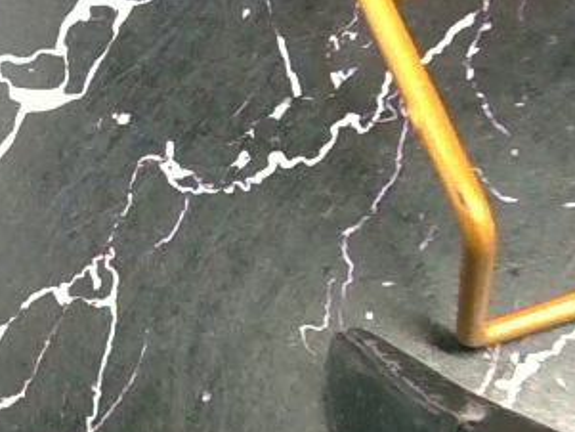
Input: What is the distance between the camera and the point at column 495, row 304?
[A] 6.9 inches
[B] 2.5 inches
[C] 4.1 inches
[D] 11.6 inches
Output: A
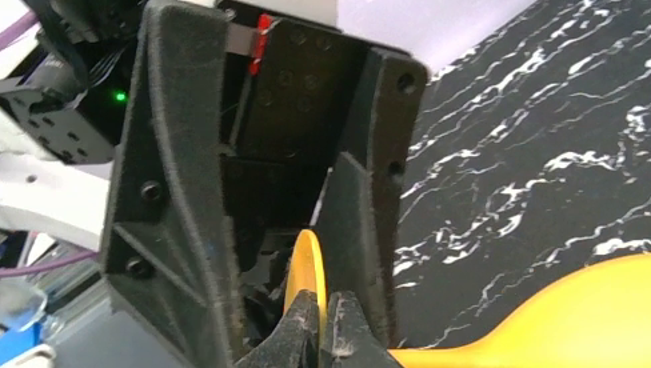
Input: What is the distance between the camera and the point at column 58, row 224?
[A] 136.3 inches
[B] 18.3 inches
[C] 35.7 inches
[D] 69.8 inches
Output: B
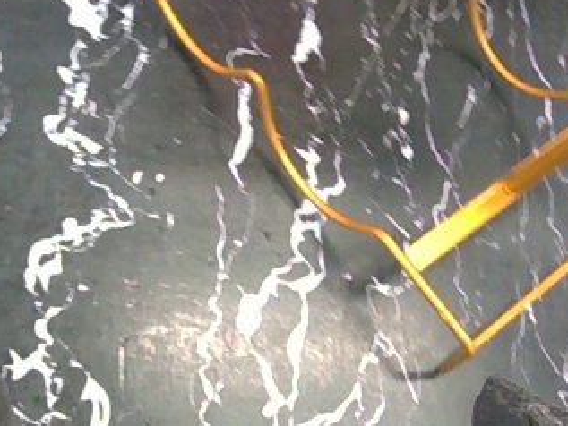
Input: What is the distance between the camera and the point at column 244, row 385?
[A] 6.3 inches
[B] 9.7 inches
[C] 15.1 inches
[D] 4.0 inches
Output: C
